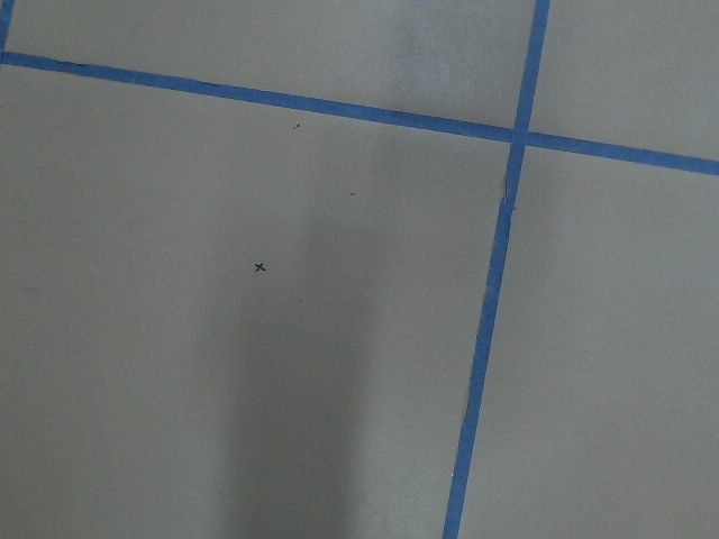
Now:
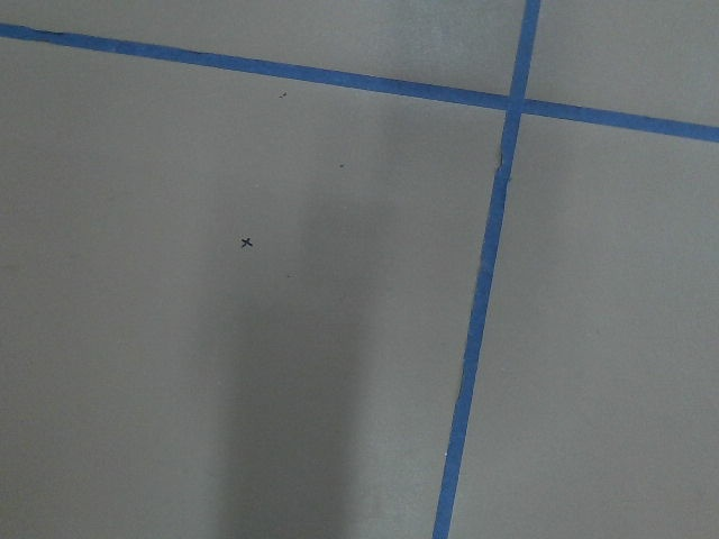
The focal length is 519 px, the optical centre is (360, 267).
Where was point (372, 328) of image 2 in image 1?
[381, 351]
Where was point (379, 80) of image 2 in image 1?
[388, 112]
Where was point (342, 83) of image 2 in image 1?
[353, 115]
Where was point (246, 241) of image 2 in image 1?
[259, 266]
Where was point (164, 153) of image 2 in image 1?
[181, 180]
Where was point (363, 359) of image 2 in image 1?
[372, 382]
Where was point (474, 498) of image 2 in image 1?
[480, 518]
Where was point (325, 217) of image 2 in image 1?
[336, 243]
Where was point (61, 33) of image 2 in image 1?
[82, 64]
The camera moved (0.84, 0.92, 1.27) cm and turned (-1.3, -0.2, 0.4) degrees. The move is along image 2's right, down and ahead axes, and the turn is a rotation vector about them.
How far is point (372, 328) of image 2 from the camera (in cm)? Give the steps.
In image 1: (381, 351)
Lens distortion: small
With the camera's turn undone = (381, 351) rotated by (1.3, 0.2, -0.4) degrees = (383, 339)
Parallax in x = 383 - 372 = 11 px
Pixels from centre = 383 - 360 = 23 px
Depth = (focal length * move right - pixels from centre * move ahead) / parallax = (519 * 0.84 - 23 * 1.27) / 11 = (435.96 - 29.21) / 11 = 406.75 / 11 = 37.0 cm
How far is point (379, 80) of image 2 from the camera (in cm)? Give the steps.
In image 1: (388, 112)
Lens distortion: small
With the camera's turn undone = (388, 112) rotated by (1.3, 0.2, -0.4) degrees = (389, 99)
Parallax in y = 99 - 80 = 19 px
Pixels from centre = 99 - 267 = -168 px
Depth = (focal length * move down - pixels from centre * move ahead) / parallax = (519 * 0.92 - (-168) * 1.27) / 19 = (477.48 - (-213.36)) / 19 = 690.84 / 19 = 36.4 cm
